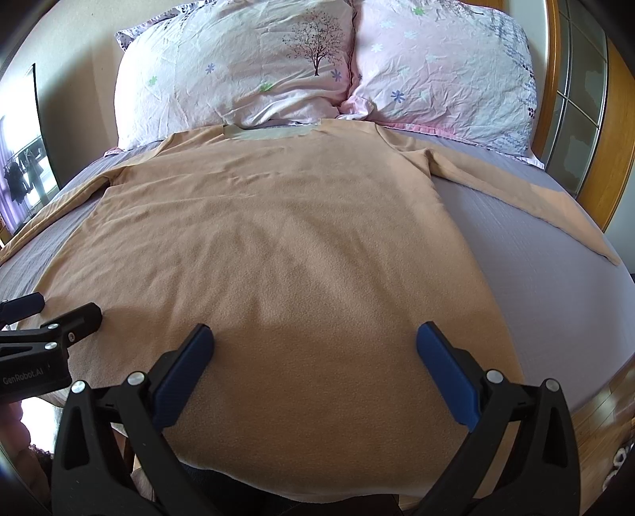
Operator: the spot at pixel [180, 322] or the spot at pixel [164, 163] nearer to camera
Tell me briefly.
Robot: The nearer one is the spot at pixel [180, 322].
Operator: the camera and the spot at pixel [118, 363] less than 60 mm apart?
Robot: No.
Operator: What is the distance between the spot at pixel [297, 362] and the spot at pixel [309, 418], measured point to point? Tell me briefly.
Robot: About 28 mm.
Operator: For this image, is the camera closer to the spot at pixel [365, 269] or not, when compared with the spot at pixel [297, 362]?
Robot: No.
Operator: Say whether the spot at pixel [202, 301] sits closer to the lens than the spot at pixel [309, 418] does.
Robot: No.
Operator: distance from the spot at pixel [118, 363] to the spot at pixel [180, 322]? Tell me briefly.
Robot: About 50 mm.
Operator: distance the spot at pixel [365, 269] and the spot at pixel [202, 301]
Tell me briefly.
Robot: approx 101 mm
